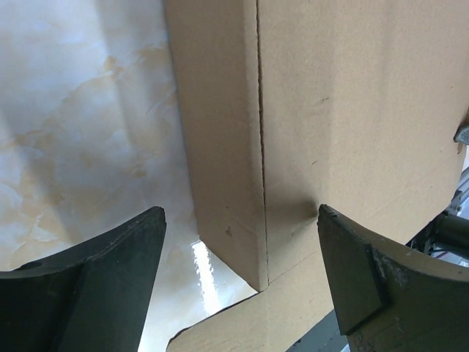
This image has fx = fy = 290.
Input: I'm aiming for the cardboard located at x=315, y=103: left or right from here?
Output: right
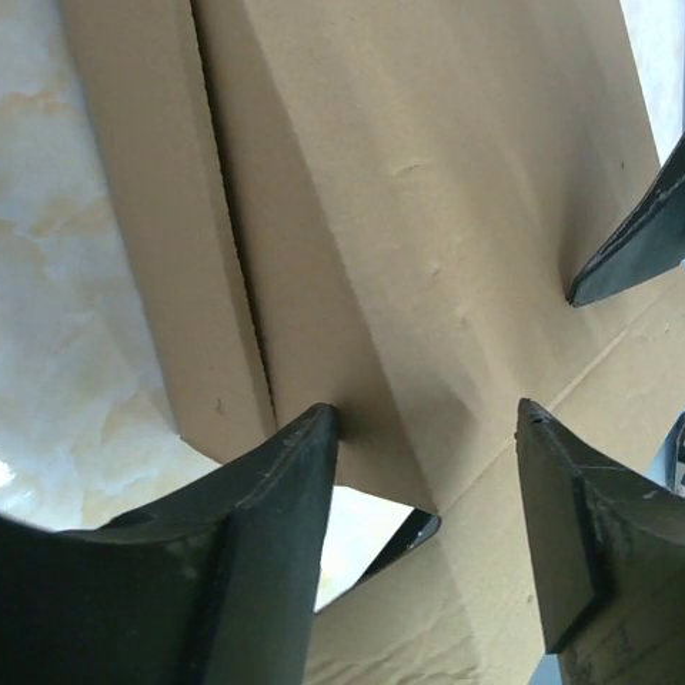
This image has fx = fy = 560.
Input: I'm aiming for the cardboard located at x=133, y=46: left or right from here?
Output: left
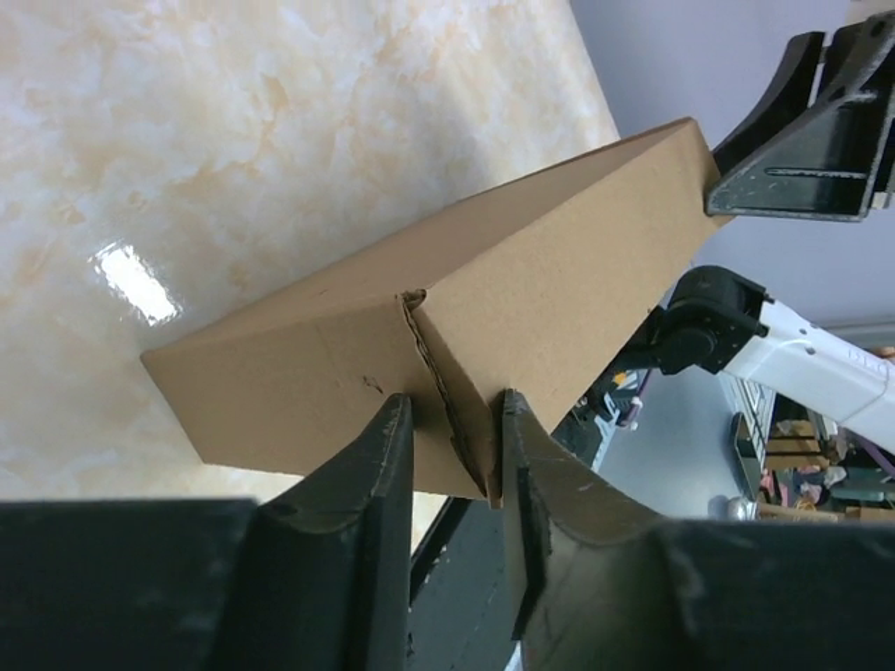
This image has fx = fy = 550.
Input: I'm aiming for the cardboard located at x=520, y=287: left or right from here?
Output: right
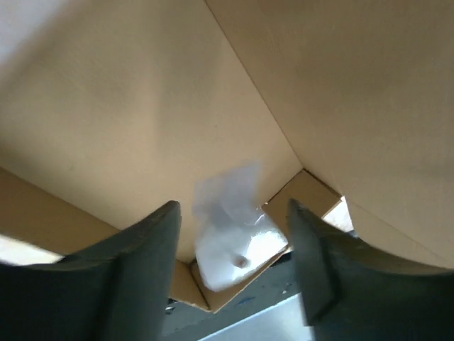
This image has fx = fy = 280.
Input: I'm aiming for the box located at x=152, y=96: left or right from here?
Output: left
